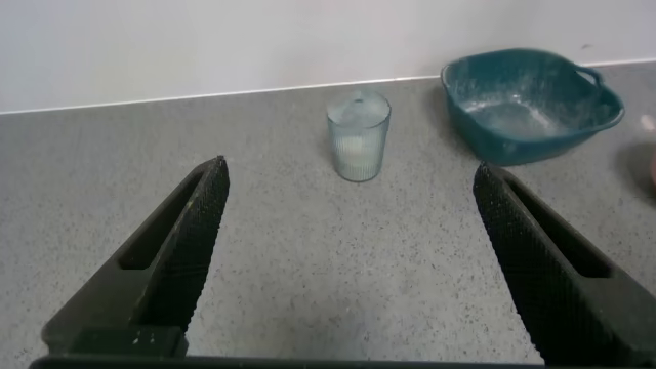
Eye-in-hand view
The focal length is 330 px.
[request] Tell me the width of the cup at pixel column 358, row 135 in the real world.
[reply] Probably around 0.073 m.
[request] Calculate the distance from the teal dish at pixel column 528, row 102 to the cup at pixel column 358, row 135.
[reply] ~0.346 m
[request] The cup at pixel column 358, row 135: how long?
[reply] That's around 0.128 m.
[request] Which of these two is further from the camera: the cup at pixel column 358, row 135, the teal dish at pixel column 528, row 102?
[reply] The teal dish is the farther one.
